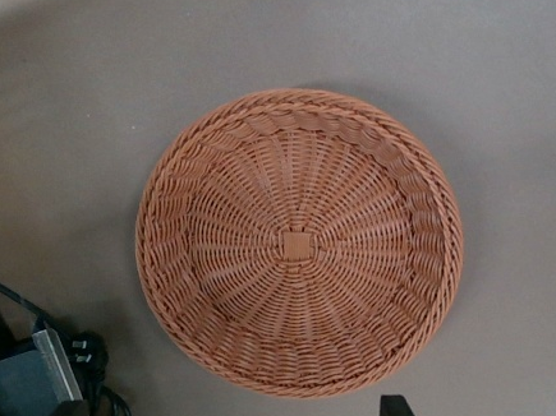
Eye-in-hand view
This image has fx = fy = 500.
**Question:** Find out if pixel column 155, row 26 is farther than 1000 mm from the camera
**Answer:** No.

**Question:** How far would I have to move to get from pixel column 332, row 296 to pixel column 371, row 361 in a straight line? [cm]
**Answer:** 7.3 cm.

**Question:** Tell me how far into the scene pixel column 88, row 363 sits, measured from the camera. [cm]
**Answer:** 51.4 cm.

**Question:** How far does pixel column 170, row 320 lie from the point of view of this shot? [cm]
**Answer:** 46.8 cm.

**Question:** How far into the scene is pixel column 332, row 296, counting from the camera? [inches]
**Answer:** 19.3 in.

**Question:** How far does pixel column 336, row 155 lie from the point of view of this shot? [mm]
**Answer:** 454 mm.

